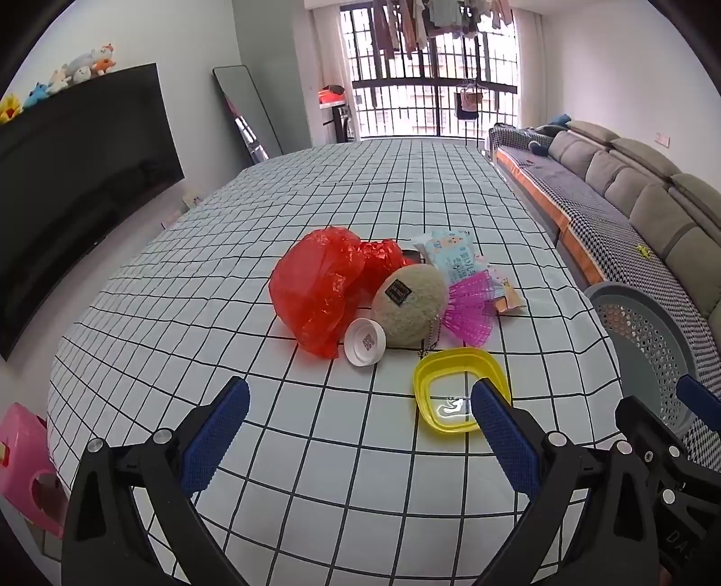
Prompt: Based on this photo, what's the distance between the surface at x=568, y=416 and the surface at x=490, y=95 in metres?
Response: 4.16 m

Prompt: How far from the camera would you say the surface at x=568, y=416 is in metres?
Response: 0.16 m

Prompt: What distance is the surface at x=490, y=95 from the camera at in metres?
Response: 2.67 m

Prompt: Determine whether the surface at x=320, y=417 or the surface at x=504, y=102 is closer to the camera.
Response: the surface at x=320, y=417

